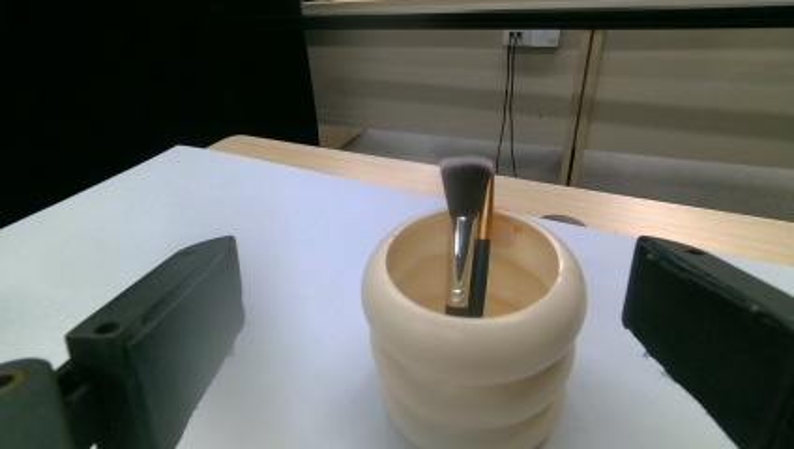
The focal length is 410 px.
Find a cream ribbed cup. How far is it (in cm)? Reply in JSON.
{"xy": [474, 371], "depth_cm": 15.8}
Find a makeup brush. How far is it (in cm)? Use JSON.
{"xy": [467, 171], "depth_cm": 20.1}
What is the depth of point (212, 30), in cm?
129.4
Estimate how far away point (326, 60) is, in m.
1.699
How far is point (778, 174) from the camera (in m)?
1.287
